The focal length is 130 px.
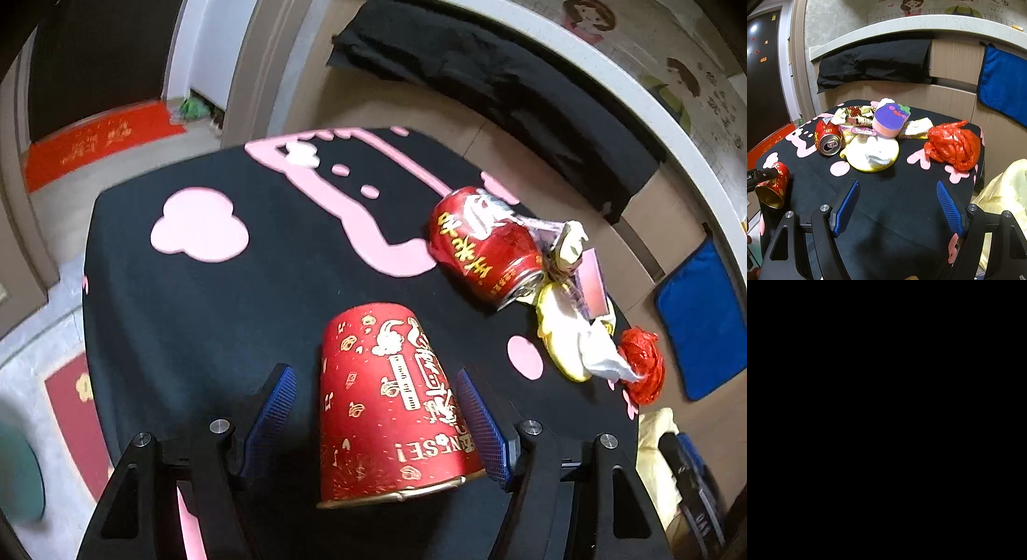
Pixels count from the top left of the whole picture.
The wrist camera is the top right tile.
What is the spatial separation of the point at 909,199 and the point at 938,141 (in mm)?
113

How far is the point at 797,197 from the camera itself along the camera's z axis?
0.195m

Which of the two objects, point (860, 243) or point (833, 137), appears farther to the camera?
point (833, 137)

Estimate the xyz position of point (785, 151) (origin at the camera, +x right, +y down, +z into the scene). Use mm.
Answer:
(-324, 31, 330)

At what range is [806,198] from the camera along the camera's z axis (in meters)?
0.195

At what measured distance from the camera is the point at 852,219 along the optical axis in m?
0.163

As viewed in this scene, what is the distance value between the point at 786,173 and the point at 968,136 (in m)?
0.366

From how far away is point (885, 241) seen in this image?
13.4 centimetres

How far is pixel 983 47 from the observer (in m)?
0.228

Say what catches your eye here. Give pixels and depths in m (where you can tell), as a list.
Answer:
- yellow bin bag [1021, 204]
- red can [827, 137]: 0.266 m
- crumpled red bag [953, 148]: 0.206 m

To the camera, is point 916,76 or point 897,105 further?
point 916,76

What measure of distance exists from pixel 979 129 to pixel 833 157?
40.2 centimetres

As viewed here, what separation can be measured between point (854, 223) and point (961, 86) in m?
0.432

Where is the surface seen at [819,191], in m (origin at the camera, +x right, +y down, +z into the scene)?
(-0.126, 0.093, 0.208)

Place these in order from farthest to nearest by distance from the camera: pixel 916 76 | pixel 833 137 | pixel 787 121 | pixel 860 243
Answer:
pixel 787 121 > pixel 916 76 > pixel 833 137 > pixel 860 243

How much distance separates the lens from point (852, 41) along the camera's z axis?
435 mm

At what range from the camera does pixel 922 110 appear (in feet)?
1.418

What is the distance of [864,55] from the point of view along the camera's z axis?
427mm
